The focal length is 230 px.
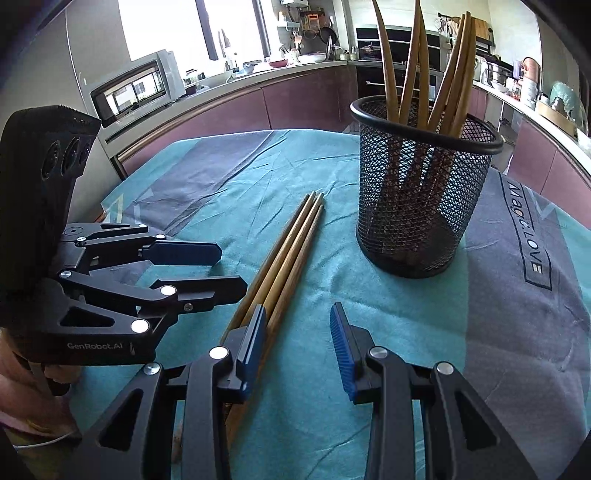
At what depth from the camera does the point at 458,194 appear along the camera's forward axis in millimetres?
88

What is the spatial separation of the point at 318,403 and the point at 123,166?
2.284ft

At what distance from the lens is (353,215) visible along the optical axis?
0.601 ft

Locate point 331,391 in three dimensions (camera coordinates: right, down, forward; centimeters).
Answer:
(1.8, 7.0, 10.2)

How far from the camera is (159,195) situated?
0.269 m

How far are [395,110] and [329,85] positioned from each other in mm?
1839

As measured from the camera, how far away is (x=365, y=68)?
148.0cm

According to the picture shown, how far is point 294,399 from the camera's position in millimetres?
101

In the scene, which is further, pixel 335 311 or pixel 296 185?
pixel 296 185

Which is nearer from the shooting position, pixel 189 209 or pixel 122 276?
pixel 122 276

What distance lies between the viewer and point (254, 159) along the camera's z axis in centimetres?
27.7

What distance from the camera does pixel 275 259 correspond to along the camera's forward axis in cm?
16.1

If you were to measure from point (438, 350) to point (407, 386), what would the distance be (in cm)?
6.2

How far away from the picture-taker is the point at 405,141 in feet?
0.264

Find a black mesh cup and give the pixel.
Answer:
(421, 192)

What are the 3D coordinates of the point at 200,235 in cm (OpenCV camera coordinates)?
(-9.0, -1.9, 19.7)

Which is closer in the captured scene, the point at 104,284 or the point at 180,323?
the point at 104,284

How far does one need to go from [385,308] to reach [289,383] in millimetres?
71
